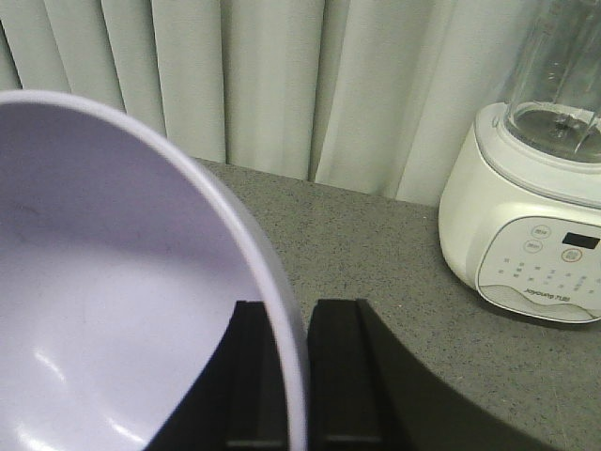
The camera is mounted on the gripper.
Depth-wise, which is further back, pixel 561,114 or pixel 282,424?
Pixel 561,114.

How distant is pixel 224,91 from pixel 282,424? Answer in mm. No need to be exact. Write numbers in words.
Six hundred thirty millimetres.

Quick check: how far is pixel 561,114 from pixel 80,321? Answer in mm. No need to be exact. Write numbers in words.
Five hundred eighteen millimetres.

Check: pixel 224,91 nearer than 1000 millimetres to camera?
Yes.

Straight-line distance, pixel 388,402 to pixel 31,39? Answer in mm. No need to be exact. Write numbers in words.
Seven hundred fifty-six millimetres.

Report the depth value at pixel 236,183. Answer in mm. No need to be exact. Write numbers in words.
Six hundred eighty-two millimetres.

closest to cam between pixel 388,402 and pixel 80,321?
Pixel 388,402.

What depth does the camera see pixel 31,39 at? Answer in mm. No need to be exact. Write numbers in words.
Six hundred sixty millimetres.

